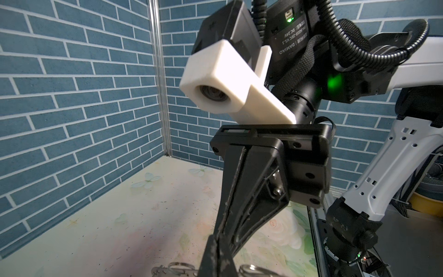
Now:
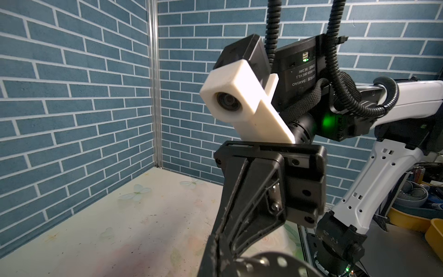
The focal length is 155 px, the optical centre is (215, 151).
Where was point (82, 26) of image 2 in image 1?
[81, 16]
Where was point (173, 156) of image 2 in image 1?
[182, 144]
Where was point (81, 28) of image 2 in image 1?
[81, 18]
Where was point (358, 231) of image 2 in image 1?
[370, 218]
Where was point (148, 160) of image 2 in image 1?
[158, 149]
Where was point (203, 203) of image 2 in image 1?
[211, 189]
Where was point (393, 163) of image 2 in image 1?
[415, 144]
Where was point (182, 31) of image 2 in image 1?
[184, 11]
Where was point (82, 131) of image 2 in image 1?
[92, 123]
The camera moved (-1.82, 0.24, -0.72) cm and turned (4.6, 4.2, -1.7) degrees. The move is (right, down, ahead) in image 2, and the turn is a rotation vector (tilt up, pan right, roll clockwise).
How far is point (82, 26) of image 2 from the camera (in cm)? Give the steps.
Same point in image 1: (81, 16)
Lens distortion: small, but non-square pixels can throw off triangulation
Estimated depth ≈ 45.8 cm
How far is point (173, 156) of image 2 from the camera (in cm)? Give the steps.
Same point in image 1: (182, 144)
Lens distortion: small
Without the rotation = (182, 144) rotated by (-4.6, -4.2, 1.7) degrees = (170, 155)
Parallax in x = 170 - 173 = -3 px, too small to triangulate
Estimated depth ≈ 88.0 cm
